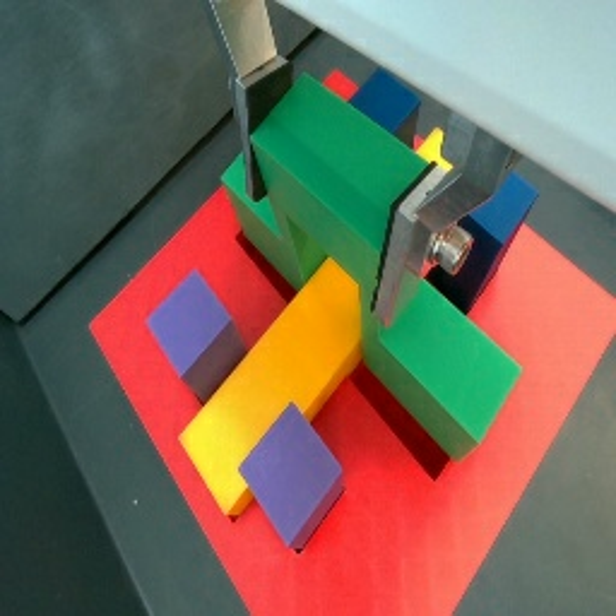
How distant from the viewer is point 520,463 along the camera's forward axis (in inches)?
7.47

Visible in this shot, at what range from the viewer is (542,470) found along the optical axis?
23.6 cm

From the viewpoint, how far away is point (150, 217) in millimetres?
335

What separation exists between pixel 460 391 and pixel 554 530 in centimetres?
12.7

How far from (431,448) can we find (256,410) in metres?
0.09

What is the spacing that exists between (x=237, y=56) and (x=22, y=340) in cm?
27.9

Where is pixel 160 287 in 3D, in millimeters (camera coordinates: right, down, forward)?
(-92, -11, 245)

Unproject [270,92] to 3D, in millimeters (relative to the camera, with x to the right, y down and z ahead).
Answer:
(-12, -64, 148)

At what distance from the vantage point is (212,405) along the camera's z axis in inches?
7.37

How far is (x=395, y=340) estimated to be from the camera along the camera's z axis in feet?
0.57

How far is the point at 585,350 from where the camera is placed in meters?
0.20

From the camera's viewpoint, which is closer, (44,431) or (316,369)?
(316,369)

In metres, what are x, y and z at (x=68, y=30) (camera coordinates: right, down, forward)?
(-0.182, -0.165, 0.292)

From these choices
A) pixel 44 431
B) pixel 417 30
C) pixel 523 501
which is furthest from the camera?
pixel 44 431

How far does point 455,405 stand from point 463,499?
0.05 metres

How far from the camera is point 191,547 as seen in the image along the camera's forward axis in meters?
0.24

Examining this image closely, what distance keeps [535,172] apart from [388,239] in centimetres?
26.1

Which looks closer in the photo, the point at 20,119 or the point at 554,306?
the point at 554,306

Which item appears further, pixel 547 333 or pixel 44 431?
pixel 44 431

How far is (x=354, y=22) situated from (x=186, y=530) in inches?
9.63

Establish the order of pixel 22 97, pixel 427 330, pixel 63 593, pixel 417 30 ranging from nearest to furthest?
pixel 417 30
pixel 427 330
pixel 63 593
pixel 22 97

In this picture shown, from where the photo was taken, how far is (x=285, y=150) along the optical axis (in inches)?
5.68

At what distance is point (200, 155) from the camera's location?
35.3 cm
